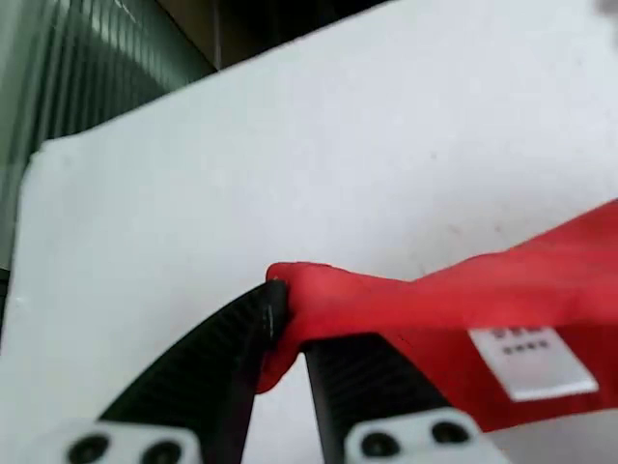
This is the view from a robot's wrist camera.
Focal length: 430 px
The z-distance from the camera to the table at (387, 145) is 41.7 centimetres.
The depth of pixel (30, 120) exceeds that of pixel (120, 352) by 27.0 centimetres.
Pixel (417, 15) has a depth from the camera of 46.7 centimetres.
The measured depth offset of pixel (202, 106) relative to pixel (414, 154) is 13.9 centimetres.
